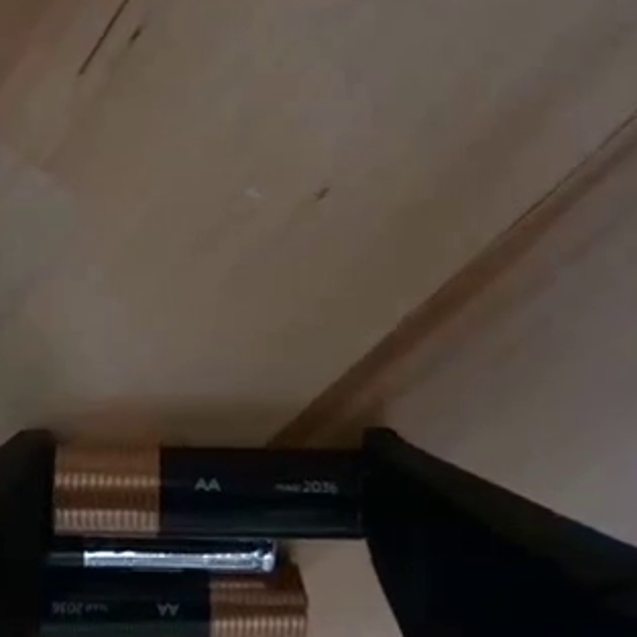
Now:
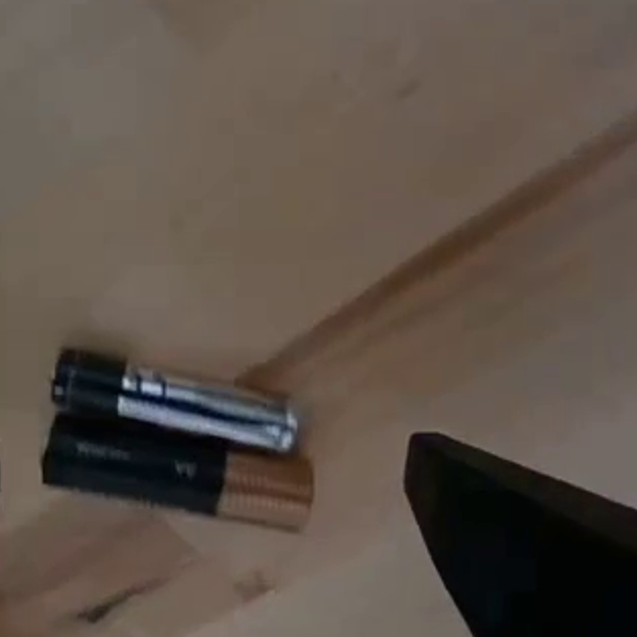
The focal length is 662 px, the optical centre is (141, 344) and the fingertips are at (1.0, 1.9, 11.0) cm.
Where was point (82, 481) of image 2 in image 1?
out of view
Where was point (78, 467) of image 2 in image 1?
[57, 625]
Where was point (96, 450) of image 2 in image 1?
[71, 609]
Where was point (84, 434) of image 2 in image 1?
[54, 592]
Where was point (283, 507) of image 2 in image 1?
[277, 624]
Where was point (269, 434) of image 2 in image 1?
[250, 558]
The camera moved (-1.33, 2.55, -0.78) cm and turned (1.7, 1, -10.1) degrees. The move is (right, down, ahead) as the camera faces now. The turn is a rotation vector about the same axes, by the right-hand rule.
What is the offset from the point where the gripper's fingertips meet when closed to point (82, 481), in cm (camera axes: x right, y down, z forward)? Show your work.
Match in image 1: out of view, so can't triangulate
Estimated depth ≈ 11.8 cm
Right of the camera = (x - centre x) × depth / focal length = (82 - 141) × 11.8 / 662 = -1.1 cm
Down from the camera = (y - centre y) × depth / focal length = (481 - 344) × 11.8 / 662 = 2.4 cm
From the fingertips = (right, down, depth) - fingertips = (-1.1, 2.4, 11.8) - (1.0, 1.9, 11.0) = (-2.1, 0.5, 0.8) cm
Between the fingers? maybe
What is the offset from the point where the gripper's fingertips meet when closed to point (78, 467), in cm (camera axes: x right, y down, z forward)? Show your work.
Match in image 1: (57, 625)
Lens distortion: small
With the camera's turn undone = (57, 625) rotated by (-1.7, -1, 10.1) degrees = (-6, 629)
Shift in y = 629 - 467 = 162 px
Pixels from centre = 629 - 344 = 285 px
Depth = (focal length × move down - pixels from centre × move ahead) / shift = (662 × 2.55 - 285 × (-0.78)) / 162 = (1688.1 - (-222.3)) / 162 = 1910.4 / 162 = 11.8 cm
Right of the camera = (x - centre x) × depth / focal length = (78 - 141) × 11.8 / 662 = -1.1 cm
Down from the camera = (y - centre y) × depth / focal length = (467 - 344) × 11.8 / 662 = 2.2 cm
From the fingertips = (right, down, depth) - fingertips = (-1.1, 2.2, 11.8) - (1.0, 1.9, 11.0) = (-2.1, 0.3, 0.8) cm
Between the fingers? maybe
